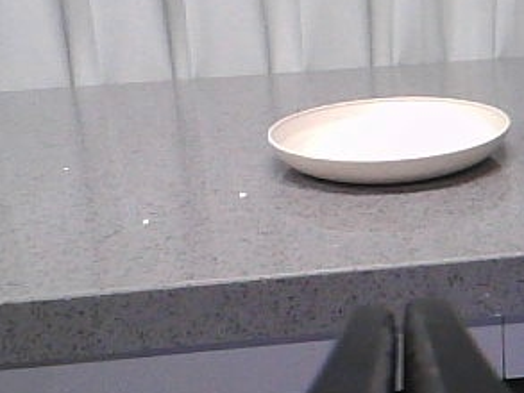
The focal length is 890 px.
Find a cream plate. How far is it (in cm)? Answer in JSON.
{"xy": [388, 140], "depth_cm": 75.9}
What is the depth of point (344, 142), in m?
0.75
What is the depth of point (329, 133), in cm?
76.5
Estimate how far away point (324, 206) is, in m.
0.62
